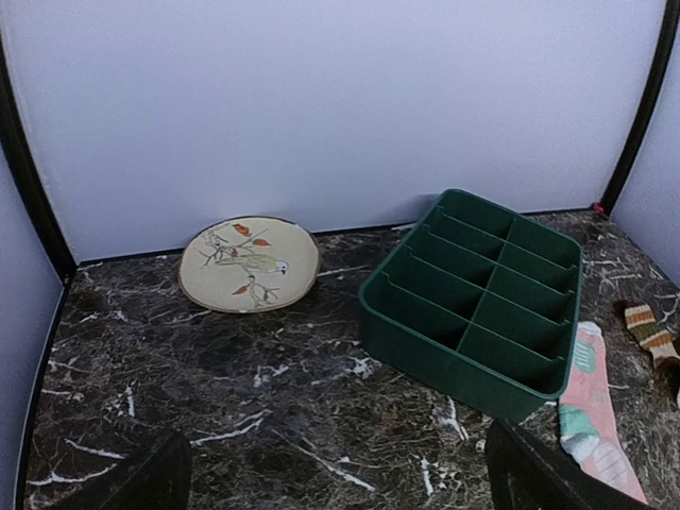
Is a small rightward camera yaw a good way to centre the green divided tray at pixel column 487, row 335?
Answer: yes
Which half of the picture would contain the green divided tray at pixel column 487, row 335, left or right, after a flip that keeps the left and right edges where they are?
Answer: right
